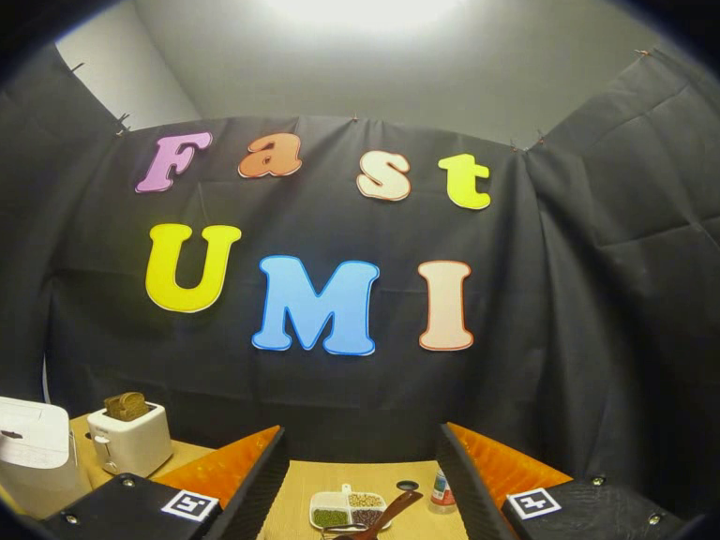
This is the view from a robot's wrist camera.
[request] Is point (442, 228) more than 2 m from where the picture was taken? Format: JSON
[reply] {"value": false}
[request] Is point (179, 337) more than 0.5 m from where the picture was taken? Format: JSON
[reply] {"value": true}
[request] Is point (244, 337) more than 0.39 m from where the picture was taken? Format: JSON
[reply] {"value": true}
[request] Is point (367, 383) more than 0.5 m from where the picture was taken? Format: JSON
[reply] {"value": true}
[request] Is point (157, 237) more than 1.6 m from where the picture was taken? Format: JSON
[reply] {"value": false}
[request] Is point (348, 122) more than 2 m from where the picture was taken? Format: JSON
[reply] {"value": false}
